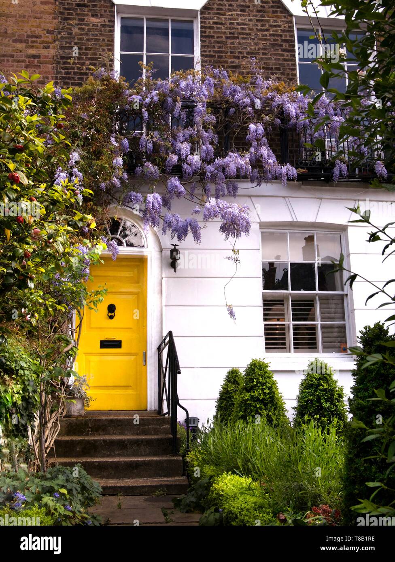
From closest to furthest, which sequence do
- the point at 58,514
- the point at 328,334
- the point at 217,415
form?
the point at 58,514 → the point at 217,415 → the point at 328,334

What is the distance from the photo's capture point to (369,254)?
8383mm

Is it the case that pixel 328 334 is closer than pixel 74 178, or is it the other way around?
pixel 74 178

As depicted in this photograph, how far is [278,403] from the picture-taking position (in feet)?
21.1

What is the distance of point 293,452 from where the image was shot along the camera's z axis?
4.38 m

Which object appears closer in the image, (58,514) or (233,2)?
(58,514)

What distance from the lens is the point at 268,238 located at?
330 inches

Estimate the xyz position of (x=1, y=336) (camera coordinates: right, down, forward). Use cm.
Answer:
(-134, 38, 370)

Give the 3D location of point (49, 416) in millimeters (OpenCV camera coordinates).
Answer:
(-1581, 1443, 5754)

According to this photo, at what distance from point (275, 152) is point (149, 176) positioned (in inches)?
85.5

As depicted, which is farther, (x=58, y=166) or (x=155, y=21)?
(x=155, y=21)

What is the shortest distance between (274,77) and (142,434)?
19.1 feet

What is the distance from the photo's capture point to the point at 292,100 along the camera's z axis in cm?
829

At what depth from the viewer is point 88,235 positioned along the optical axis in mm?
7383

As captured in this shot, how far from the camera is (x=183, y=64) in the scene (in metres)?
8.80

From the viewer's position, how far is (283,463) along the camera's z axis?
4297mm

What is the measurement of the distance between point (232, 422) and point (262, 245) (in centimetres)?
306

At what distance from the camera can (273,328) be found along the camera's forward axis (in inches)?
322

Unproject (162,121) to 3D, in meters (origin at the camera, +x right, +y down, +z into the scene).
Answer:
(-0.52, -2.39, 8.05)

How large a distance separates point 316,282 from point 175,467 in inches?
145

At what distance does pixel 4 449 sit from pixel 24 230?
236cm

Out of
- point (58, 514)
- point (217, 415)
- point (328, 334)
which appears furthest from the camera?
point (328, 334)

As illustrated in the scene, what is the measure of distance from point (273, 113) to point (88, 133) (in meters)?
2.87
